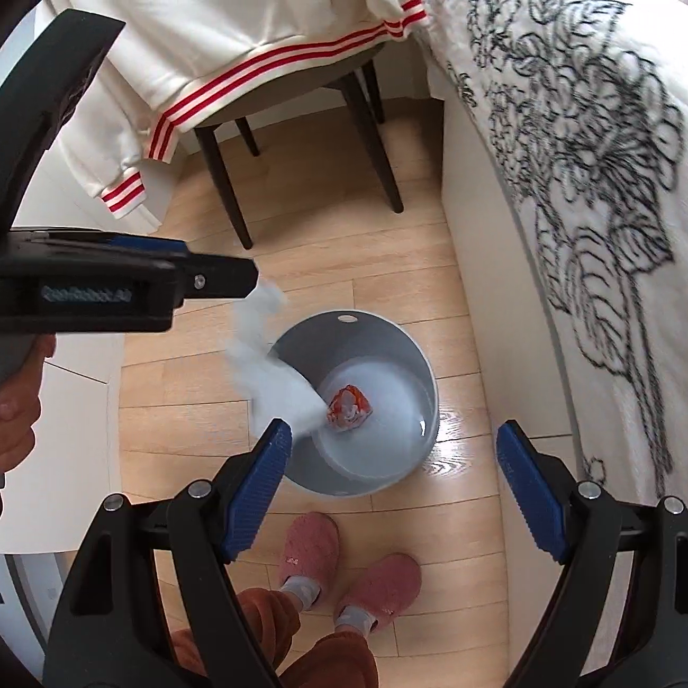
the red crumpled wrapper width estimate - 84 millimeters
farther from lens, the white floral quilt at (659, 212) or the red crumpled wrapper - the red crumpled wrapper
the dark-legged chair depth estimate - 603 millimeters
